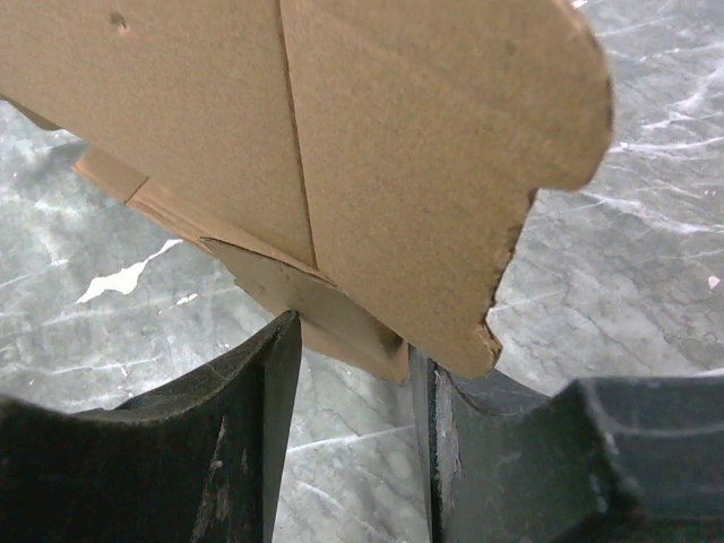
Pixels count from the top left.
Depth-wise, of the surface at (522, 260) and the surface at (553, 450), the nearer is the surface at (553, 450).
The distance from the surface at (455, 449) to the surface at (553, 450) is 5 centimeters.
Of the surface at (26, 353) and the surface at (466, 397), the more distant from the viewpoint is the surface at (26, 353).
